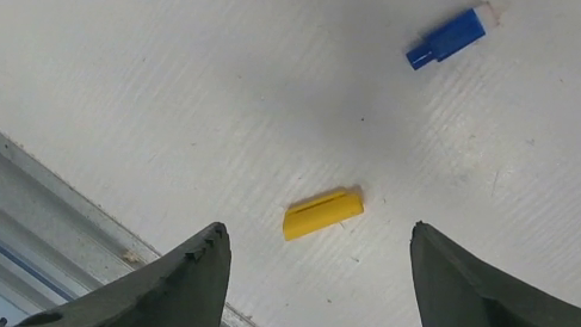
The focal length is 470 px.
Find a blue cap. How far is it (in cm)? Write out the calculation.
Pixel: (464, 28)
Endpoints: (411, 62), (480, 20)
Size in pixels = √((480 - 411)² + (62 - 20)²) = 81 px
True size ≈ 3.3 cm
Distance = focal length · true size / size in pixels = 470 · 3.3 / 81 = 19.1 cm
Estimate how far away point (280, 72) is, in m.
0.219
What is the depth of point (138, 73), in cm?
22.5
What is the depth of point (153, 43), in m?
0.220
